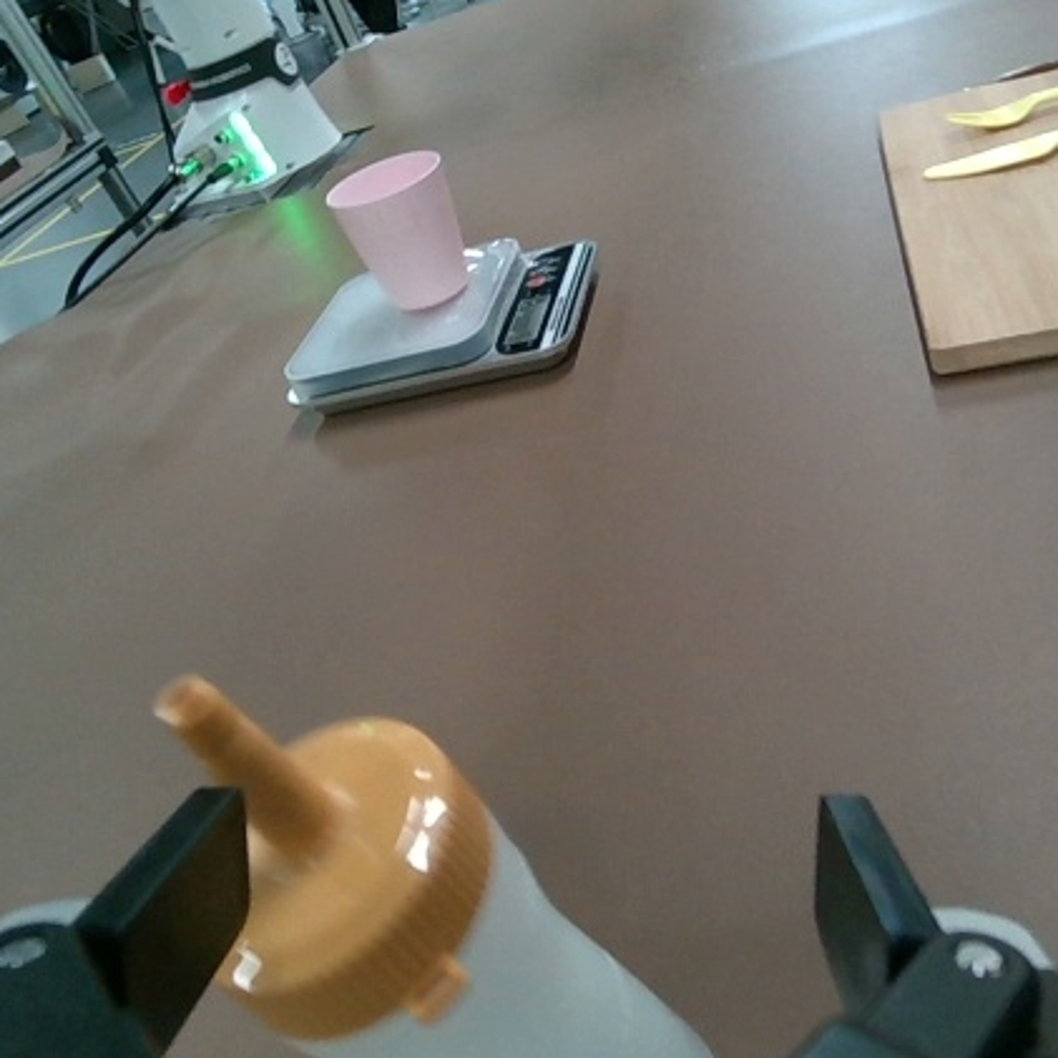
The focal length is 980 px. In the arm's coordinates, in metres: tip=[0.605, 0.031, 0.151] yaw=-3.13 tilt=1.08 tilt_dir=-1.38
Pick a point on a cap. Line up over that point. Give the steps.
Cap: at (350, 868)
Going straight down, the gripper lands: below the picture
Error right in the picture: about -0.029 m
Error up in the picture: about -0.009 m, after correcting for the viewing angle (in raw pixels, the point is above the landing spot)
Picture right, in the arm's axes = (cos(yaw), sin(yaw)) = (cos(-3.13), sin(-3.13)) = (-1.000, -0.012)
Picture up, in the arm's axes = (-sin(yaw), cos(yaw)) = (0.012, -1.000)
Move = error right * picture right + error up * picture up = -0.029 * (-1.000, -0.012) + (-0.009) * (0.012, -1.000) = (0.029, 0.009) m
Goal = tip + move = (0.605, 0.031) + (0.029, 0.009) = (0.634, 0.040) m
Length of the move = sqrt(0.029^2 + 0.009^2) = 0.030 m
Lined up already (within 0.02 m)? 0.030 >= 0.02, so no
